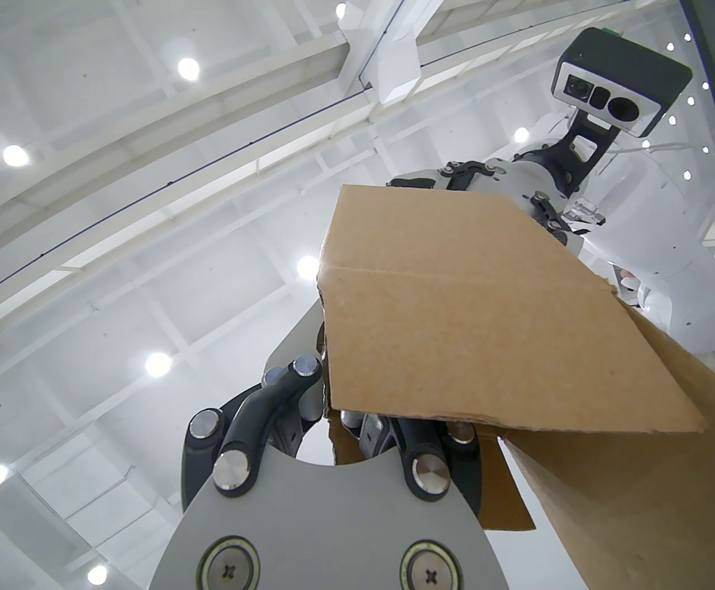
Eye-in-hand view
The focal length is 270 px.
The straight-line distance between the surface at column 134, row 209 and the carton located at column 458, row 324 is 12.6 ft.
The straight-line distance between the surface at column 586, row 373 and the surface at column 298, row 252 is 13.0 ft.
The straight-line distance between the surface at column 471, row 127 and the surface at column 89, row 450 is 23.5 ft.
The straight-line distance between the surface at column 167, row 128 and the surface at column 172, row 414 is 12.3 ft.
Between the carton located at column 458, row 324 and the surface at column 89, row 450, the greater distance from the camera belongs to the surface at column 89, row 450.
